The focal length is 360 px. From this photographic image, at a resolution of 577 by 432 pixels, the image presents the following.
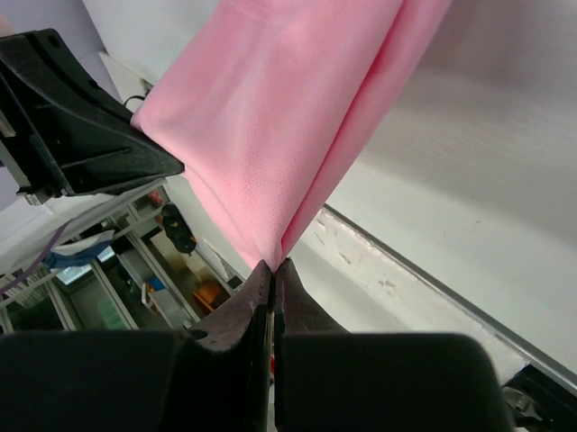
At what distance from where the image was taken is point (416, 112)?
7.97 inches

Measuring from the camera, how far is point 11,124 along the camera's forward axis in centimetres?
20.5

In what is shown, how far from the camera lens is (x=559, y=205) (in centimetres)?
17.0

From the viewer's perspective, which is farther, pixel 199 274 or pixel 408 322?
pixel 199 274

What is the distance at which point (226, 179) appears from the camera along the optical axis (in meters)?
0.151

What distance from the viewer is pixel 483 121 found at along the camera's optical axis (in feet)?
0.572

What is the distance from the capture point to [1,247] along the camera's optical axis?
1.470 ft

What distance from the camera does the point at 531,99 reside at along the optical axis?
0.152 m

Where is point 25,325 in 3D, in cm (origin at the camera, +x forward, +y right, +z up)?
(243.1, -182.6, -73.7)

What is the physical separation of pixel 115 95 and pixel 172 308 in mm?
1756

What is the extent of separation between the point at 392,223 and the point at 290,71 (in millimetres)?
173

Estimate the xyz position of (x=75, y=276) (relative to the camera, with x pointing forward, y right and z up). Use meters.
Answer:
(2.630, -1.601, -0.433)

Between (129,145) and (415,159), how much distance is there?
7.28 inches

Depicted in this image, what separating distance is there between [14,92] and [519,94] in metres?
0.266

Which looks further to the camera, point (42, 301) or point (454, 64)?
point (42, 301)

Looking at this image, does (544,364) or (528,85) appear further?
(544,364)

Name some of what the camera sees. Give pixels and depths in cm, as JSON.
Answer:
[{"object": "cloth", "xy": [279, 117], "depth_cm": 14.1}]

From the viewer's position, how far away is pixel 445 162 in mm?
207
